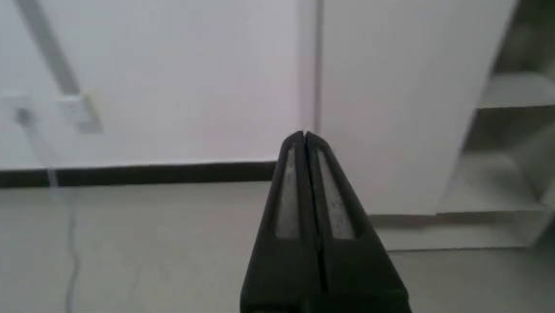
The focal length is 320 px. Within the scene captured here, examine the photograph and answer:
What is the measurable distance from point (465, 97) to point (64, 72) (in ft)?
3.015

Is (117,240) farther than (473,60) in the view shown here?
Yes

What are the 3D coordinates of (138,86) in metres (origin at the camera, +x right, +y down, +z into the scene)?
(-0.370, -0.187, 0.826)

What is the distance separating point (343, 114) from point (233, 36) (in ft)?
1.226

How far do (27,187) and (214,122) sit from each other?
0.664 metres

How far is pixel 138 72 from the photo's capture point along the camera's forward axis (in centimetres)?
80.6

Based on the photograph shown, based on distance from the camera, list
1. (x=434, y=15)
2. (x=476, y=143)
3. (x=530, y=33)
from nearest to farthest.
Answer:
(x=434, y=15), (x=530, y=33), (x=476, y=143)

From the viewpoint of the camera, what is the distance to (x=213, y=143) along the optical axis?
930 mm

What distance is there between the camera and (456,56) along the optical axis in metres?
0.495

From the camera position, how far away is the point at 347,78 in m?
0.520

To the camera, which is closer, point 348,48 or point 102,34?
point 348,48

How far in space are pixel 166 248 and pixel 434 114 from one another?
719 mm

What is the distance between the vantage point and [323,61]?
501 mm

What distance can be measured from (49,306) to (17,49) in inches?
24.90

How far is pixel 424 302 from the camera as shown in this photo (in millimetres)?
717

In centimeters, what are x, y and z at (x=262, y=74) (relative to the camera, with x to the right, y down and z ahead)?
(-4.2, -21.3, 81.3)

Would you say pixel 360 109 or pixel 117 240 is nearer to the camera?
pixel 360 109

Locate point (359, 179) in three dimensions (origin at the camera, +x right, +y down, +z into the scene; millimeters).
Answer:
(170, 48, 654)

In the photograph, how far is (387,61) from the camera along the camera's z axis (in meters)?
0.502

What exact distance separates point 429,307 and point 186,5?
900mm

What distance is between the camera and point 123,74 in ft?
2.653

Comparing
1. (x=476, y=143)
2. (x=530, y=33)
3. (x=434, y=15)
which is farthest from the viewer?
(x=476, y=143)

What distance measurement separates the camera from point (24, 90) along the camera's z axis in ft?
2.701
